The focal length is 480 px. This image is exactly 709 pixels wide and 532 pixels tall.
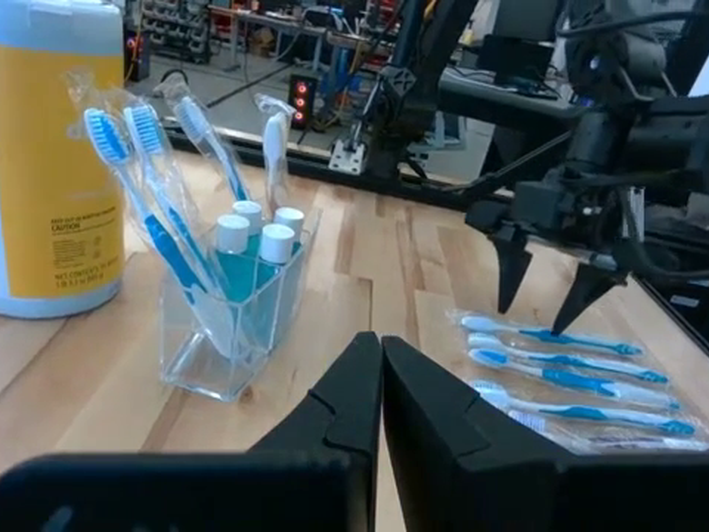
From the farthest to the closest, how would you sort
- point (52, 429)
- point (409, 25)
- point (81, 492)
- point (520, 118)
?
point (520, 118) → point (409, 25) → point (52, 429) → point (81, 492)

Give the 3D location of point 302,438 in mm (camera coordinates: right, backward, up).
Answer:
(-7, -62, -22)

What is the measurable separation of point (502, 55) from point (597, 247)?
1035mm

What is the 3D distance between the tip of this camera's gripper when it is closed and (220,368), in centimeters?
26.0

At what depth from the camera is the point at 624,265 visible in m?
0.413

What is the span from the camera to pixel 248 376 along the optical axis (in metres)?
0.352

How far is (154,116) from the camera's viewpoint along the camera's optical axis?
31.0 cm

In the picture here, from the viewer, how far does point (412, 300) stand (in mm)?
519

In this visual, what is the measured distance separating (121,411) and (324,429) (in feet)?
0.978

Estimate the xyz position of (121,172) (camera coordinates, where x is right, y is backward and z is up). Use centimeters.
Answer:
(-14.0, -28.2, 5.6)

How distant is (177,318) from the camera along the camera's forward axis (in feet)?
1.044

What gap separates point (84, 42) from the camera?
0.293 metres

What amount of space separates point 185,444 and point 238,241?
0.143 m

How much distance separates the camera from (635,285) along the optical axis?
68.2 centimetres

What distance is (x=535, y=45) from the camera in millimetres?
1218

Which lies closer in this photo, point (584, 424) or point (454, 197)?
point (584, 424)

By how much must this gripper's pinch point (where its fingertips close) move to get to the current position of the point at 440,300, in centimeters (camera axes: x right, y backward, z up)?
(8.9, -42.2, -1.8)

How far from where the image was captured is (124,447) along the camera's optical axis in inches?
11.35

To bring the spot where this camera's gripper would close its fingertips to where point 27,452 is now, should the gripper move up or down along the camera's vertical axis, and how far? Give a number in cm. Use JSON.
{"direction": "down", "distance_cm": 8.9}

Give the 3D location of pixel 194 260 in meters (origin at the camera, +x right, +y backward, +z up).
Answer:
(-0.108, -0.319, 0.003)

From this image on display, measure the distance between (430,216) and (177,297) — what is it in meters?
0.513

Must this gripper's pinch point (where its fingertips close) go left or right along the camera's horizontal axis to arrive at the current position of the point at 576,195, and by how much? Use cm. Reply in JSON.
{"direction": "right", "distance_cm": 18.1}

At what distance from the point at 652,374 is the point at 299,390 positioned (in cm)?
35.3

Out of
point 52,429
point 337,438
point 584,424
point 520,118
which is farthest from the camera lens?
point 520,118

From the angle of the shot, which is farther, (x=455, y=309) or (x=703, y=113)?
(x=455, y=309)

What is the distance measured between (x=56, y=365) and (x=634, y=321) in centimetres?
60.5

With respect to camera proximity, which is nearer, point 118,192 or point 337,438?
point 337,438
